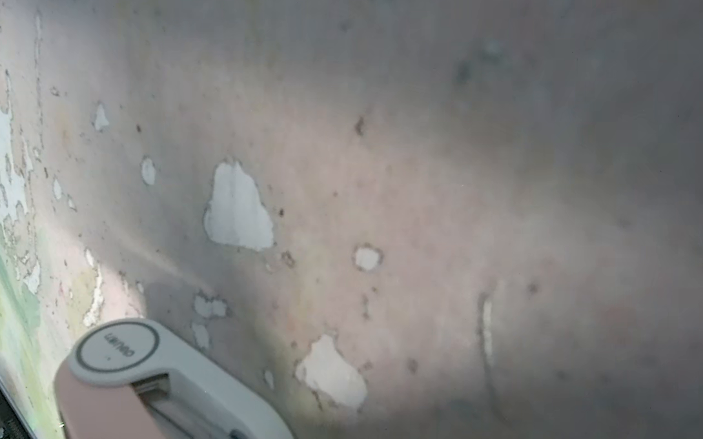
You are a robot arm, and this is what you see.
From this vantage point, how far off is the spot at 184,253? 10.1 centimetres.
Guess how far the spot at 46,313 is from the lens. 18.2 centimetres.
Find the depth of the spot at 141,307. 12.2 centimetres.
depth of the spot at 464,270 6.2 centimetres.
Which of the two, the spot at 403,37 or the spot at 303,342, is further from the camera? The spot at 303,342.
What's the depth to the spot at 133,153? 10.4 centimetres.
